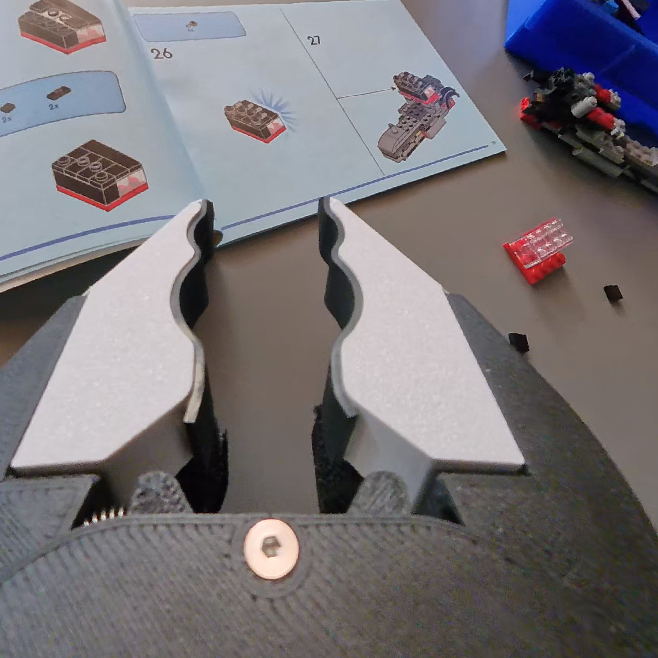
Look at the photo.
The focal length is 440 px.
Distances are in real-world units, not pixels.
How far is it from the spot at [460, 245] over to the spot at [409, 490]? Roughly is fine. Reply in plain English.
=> Estimated: 7 in.
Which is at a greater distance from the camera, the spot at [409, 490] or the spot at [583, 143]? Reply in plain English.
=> the spot at [583, 143]
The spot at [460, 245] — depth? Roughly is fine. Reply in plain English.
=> 9 in, roughly.
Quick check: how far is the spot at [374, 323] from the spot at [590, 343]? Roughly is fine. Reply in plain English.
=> Approximately 8 in.
